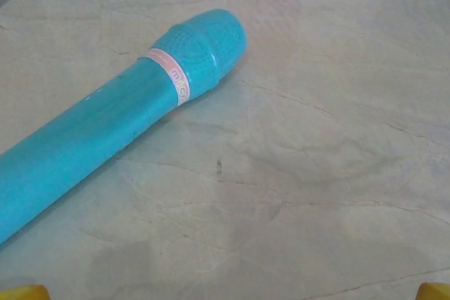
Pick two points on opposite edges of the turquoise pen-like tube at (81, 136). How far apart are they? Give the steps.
Real span ~ 3.1 cm
Endpoints: (64, 112), (101, 163)
Span in the image = sqrt((101 - 64)**2 + (163 - 112)**2) = 63 px
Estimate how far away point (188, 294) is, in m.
0.16
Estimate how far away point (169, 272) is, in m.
0.16
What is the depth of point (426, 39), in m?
0.30
